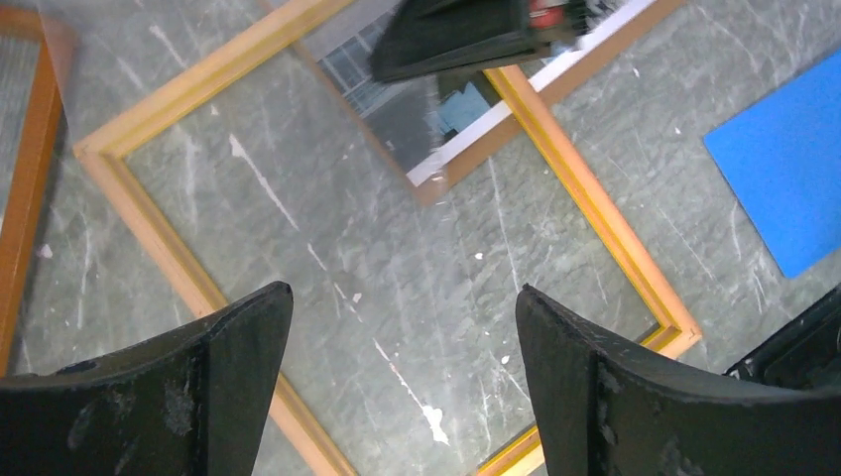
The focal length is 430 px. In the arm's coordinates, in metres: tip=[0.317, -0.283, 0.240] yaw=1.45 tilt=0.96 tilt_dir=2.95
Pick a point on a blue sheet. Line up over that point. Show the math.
Blue sheet: pixel (775, 148)
Spot straight below the gripper: (383, 278)
Error right in the image ≈ 0.368 m
Error up in the image ≈ 0.128 m
Image right, in the arm's axes = (cos(yaw), sin(yaw)) = (cos(1.45), sin(1.45)) = (0.121, 0.993)
Image up, in the arm's axes = (-sin(yaw), cos(yaw)) = (-0.993, 0.121)
Move = error right × image right + error up × image up = 0.368 × (0.121, 0.993) + 0.128 × (-0.993, 0.121) = (-0.083, 0.381) m
Goal = tip + move = (0.317, -0.283) + (-0.083, 0.381) = (0.234, 0.098) m
Distance to move = √((-0.083)² + 0.381²) = 0.390 m
Lined up before moving (within 0.02 m)? 0.390 ≥ 0.02, so no
